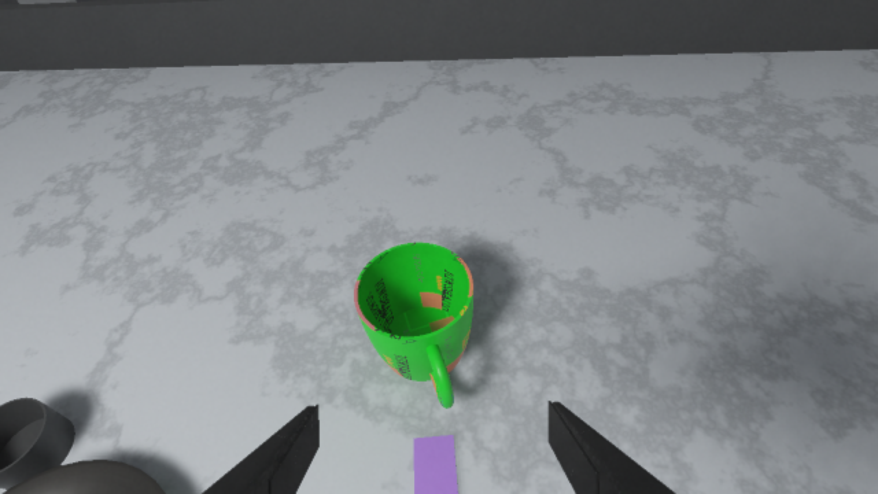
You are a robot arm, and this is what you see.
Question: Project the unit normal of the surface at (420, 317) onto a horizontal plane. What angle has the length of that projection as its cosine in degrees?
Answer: 90

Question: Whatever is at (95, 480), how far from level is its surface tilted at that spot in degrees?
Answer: 27

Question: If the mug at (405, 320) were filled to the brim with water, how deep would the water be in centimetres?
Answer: 8

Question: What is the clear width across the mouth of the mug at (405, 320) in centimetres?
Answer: 9

